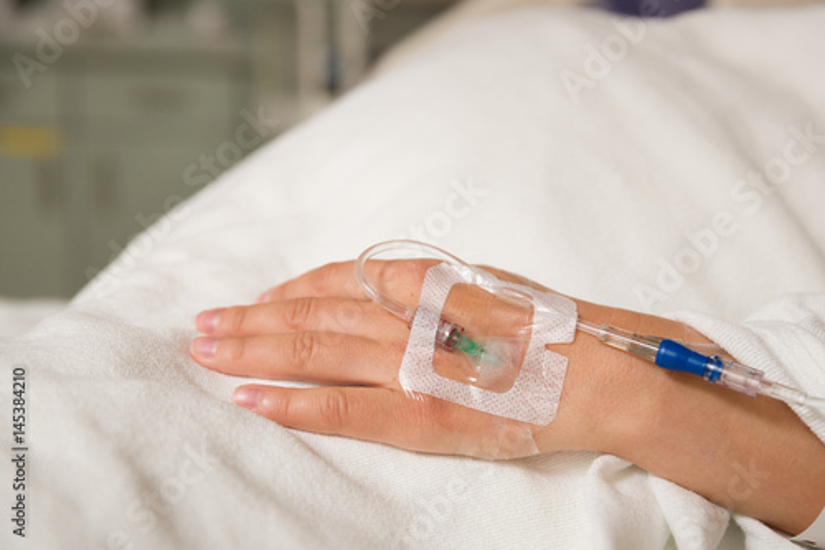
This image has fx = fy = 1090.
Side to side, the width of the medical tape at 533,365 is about 6.3 cm.
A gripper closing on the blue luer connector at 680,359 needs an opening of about 0.9 cm.
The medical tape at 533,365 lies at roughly 43.2 cm from the camera.
